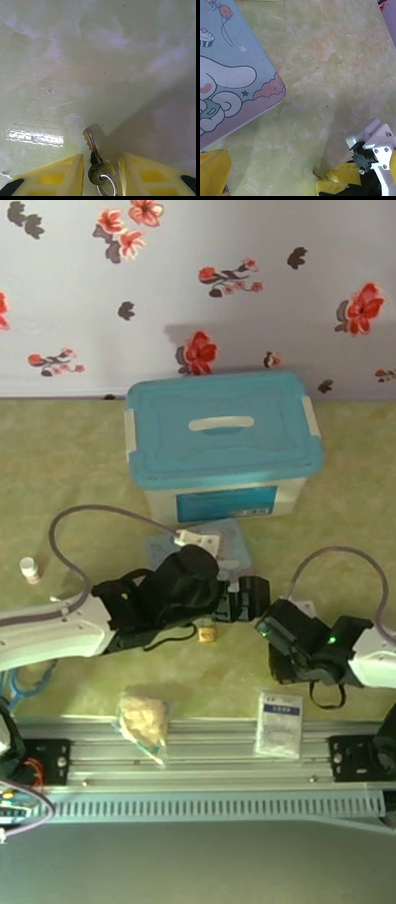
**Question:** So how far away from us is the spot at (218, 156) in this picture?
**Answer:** 85 mm

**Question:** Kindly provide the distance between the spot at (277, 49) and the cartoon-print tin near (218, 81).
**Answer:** 145 mm

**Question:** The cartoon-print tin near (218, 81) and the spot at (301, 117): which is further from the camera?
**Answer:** The spot at (301, 117)

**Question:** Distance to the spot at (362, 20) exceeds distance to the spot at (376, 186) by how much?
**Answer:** 254 mm

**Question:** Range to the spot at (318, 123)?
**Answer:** 260 mm

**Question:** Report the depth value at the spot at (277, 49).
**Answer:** 258 mm

